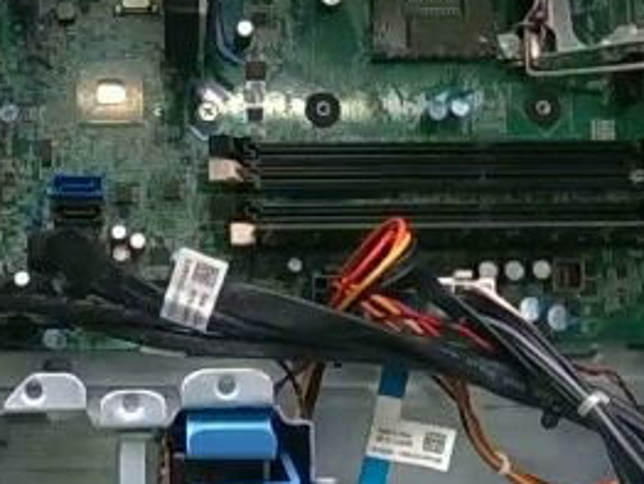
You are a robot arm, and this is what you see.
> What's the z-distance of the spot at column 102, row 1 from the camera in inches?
13.2
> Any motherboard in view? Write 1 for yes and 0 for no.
1
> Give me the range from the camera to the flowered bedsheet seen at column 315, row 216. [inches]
can't see any flowered bedsheet
